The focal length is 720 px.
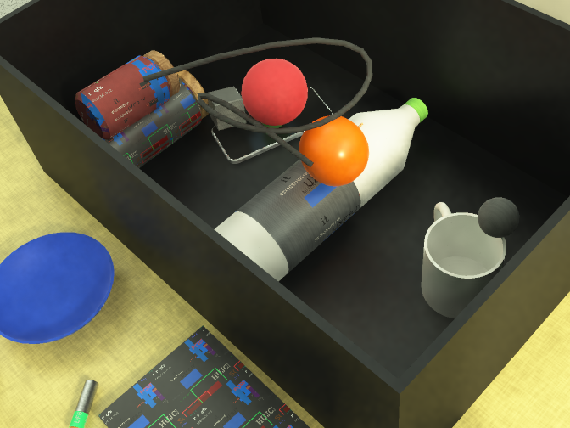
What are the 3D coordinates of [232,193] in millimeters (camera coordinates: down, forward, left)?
(-26, 889, 64)

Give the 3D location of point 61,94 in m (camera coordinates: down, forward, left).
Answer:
(-0.148, 0.895, 0.277)

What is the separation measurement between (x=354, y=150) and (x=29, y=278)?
40.9 cm

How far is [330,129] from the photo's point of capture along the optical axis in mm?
717

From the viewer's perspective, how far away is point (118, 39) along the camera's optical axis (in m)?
0.912

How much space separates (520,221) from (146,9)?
53.1cm

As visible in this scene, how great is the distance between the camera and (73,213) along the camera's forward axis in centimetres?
90.1

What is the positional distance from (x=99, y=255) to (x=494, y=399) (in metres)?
0.458

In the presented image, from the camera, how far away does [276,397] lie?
0.703 m

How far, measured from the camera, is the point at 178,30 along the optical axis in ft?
3.201

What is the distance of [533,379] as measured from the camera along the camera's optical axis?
70.3cm

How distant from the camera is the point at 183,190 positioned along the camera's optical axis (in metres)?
0.900

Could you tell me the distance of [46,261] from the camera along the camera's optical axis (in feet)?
2.775

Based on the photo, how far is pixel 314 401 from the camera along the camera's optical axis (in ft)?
2.171

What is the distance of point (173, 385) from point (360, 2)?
50.7 centimetres

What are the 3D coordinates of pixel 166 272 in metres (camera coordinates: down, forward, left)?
(0.063, 0.782, 0.128)

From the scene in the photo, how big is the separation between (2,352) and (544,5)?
74.7 centimetres
